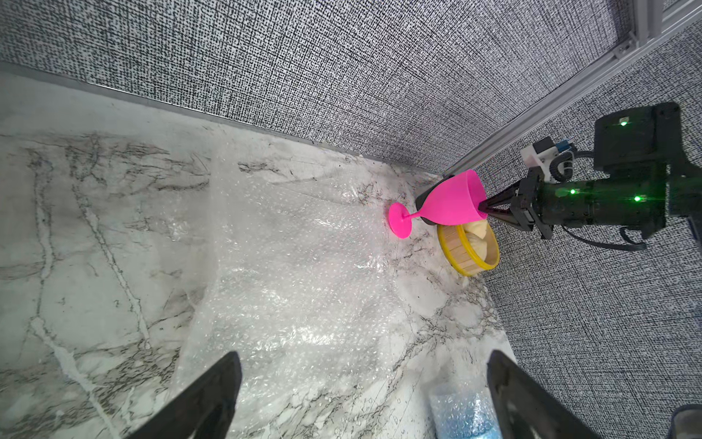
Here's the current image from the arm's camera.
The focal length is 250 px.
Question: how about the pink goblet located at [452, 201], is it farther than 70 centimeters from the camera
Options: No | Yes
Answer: No

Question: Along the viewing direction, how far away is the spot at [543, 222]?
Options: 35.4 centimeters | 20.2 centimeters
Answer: 35.4 centimeters

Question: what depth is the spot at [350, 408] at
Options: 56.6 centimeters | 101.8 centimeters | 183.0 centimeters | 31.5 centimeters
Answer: 31.5 centimeters

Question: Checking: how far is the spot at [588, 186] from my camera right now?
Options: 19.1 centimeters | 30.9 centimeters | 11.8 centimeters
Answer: 30.9 centimeters

